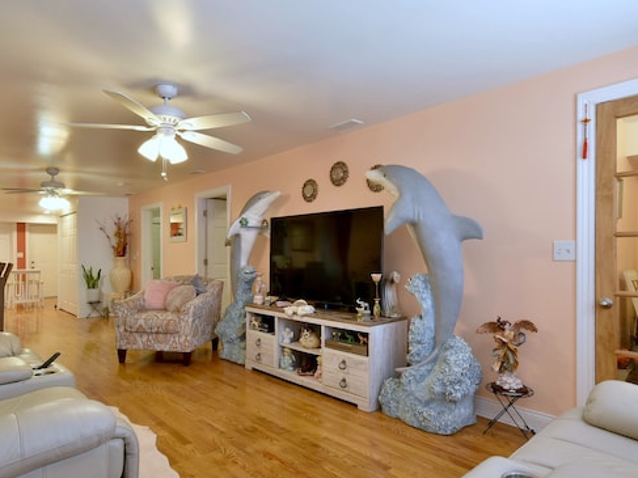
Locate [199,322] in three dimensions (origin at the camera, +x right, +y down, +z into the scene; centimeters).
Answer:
(-124, 87, 435)

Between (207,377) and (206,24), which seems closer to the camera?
(206,24)

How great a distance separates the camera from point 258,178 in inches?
197

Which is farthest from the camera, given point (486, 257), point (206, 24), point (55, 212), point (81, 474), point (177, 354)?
point (55, 212)

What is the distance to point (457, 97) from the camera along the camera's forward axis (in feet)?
10.4

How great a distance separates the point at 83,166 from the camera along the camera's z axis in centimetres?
522

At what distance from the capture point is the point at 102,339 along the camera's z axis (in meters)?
5.52

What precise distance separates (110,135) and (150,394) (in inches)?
91.5

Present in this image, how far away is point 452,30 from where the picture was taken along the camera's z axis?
223 centimetres

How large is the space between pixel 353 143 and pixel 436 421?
2.41 metres

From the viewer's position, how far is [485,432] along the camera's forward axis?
2.77m

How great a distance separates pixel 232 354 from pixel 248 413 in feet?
4.75

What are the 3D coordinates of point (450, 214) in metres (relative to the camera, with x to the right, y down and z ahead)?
(0.88, -0.17, 2.93)

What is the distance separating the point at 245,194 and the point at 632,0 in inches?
155

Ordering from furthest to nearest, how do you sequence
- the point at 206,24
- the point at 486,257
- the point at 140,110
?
the point at 486,257 > the point at 140,110 > the point at 206,24

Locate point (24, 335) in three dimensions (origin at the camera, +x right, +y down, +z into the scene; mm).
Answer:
(-4145, 1363, 5787)

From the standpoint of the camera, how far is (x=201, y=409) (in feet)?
10.2

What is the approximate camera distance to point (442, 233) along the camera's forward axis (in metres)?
2.87

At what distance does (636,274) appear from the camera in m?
2.49

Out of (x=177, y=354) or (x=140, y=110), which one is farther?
(x=177, y=354)

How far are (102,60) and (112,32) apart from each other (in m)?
0.37

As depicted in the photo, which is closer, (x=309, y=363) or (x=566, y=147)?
(x=566, y=147)

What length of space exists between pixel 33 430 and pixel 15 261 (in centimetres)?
1220
